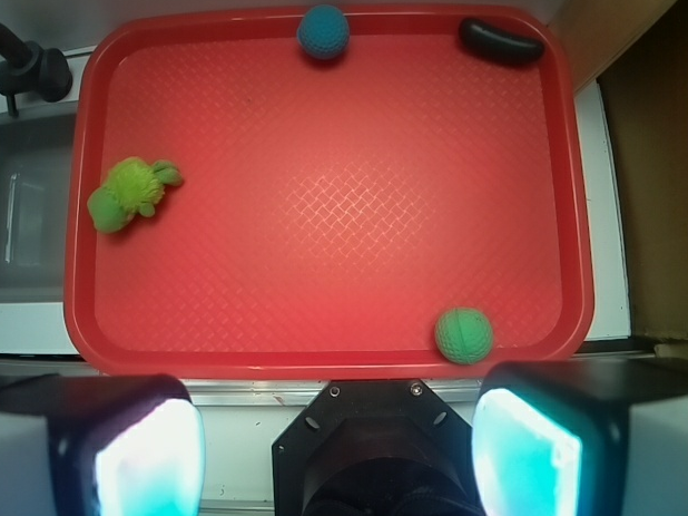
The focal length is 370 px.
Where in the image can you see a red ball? I don't see any red ball in this image.
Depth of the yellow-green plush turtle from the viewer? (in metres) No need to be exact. 0.28 m or so.
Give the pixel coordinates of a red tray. (321, 204)
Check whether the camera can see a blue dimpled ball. yes
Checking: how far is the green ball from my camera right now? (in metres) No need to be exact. That's 0.26 m.
